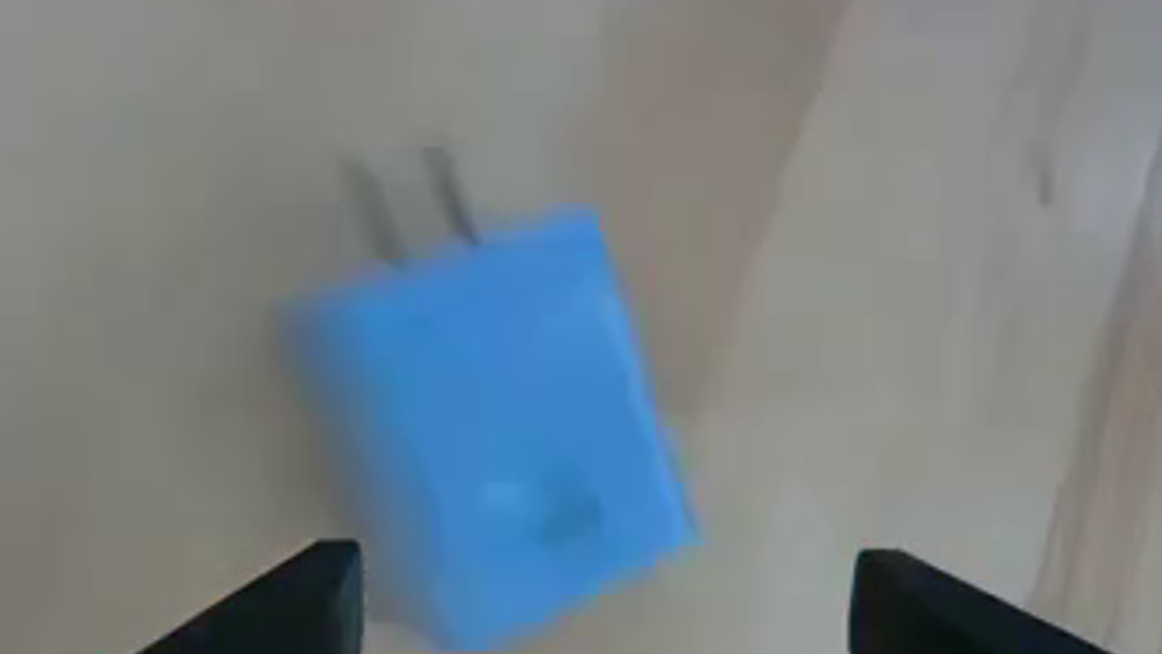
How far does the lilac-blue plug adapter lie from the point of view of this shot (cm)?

16.4 centimetres.

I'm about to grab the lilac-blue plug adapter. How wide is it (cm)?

5.0 centimetres.

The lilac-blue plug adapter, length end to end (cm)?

7.5 centimetres.

